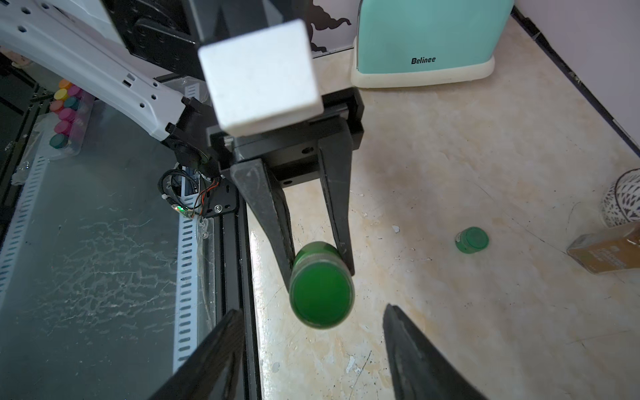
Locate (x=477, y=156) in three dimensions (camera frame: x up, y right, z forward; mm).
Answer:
(63, 314, 424)

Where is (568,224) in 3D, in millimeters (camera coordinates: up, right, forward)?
(-48, 416, 362)

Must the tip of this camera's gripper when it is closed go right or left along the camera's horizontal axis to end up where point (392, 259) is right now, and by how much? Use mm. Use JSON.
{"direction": "right", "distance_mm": 132}

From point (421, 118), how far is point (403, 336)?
0.477m

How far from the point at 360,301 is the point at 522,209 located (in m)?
0.312

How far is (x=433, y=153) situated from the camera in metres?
0.437

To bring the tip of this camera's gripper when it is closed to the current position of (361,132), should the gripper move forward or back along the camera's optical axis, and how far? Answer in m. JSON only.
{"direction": "forward", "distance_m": 0.057}

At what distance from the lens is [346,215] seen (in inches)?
5.20

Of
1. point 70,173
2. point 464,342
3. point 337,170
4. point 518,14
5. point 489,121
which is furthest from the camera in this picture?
point 518,14

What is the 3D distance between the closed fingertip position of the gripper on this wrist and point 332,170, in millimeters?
73

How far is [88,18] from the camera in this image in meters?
0.222

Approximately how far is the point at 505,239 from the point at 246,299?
1.428 feet

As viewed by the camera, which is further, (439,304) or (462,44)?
(462,44)

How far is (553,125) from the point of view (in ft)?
1.416

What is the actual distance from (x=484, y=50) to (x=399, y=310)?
20.32 inches

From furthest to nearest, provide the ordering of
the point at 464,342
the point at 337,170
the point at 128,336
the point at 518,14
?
1. the point at 518,14
2. the point at 128,336
3. the point at 464,342
4. the point at 337,170

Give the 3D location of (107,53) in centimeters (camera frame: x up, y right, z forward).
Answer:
(16.4, -25.9, 28.3)

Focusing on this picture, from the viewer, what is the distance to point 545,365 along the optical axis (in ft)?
0.982

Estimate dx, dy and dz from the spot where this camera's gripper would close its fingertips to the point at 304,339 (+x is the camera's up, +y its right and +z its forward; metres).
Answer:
(-0.158, -0.012, 0.246)

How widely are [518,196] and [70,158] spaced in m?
0.951

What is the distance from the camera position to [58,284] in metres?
0.417

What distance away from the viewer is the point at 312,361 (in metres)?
0.329

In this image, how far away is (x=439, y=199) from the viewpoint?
1.317ft

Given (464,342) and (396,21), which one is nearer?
(464,342)

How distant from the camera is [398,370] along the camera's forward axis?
0.087 metres

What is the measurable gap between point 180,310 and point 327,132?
39.8 cm

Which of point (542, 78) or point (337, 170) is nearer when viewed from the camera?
point (337, 170)
